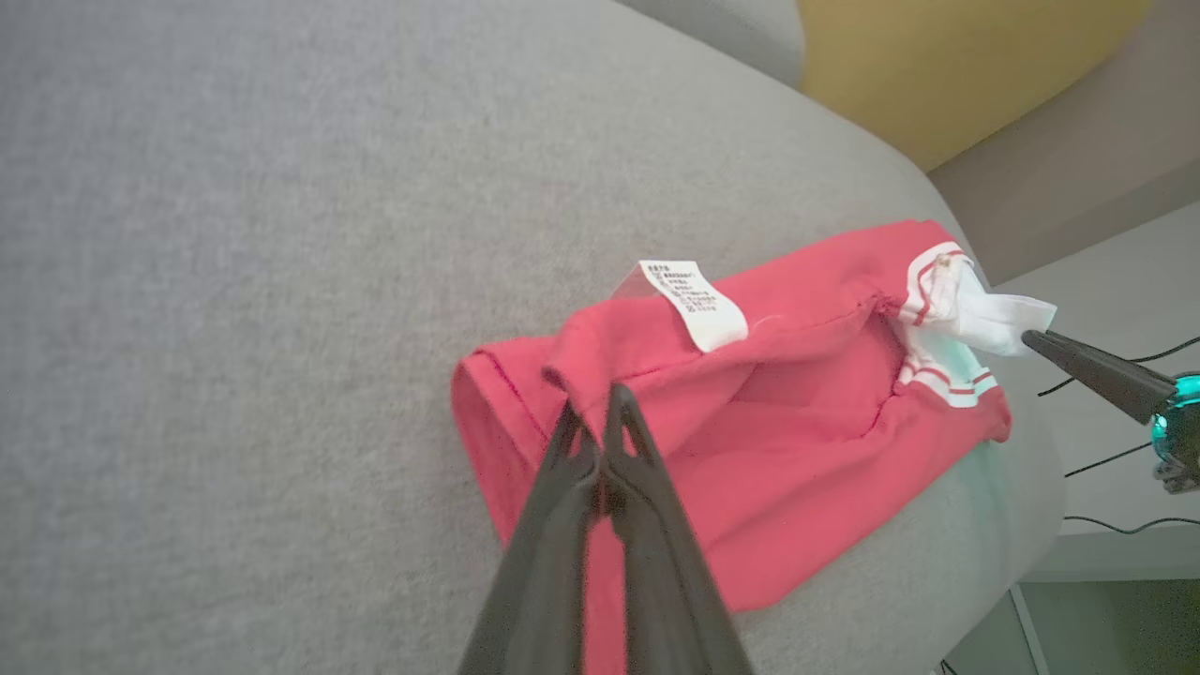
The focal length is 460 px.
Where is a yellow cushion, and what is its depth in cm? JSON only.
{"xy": [931, 68], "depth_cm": 58.1}
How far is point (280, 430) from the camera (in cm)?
12.2
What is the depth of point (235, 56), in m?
0.149
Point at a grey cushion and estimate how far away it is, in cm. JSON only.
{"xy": [331, 188], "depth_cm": 15.0}
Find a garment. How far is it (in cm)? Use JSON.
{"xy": [810, 420], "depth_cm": 22.7}
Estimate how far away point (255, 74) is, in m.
0.150
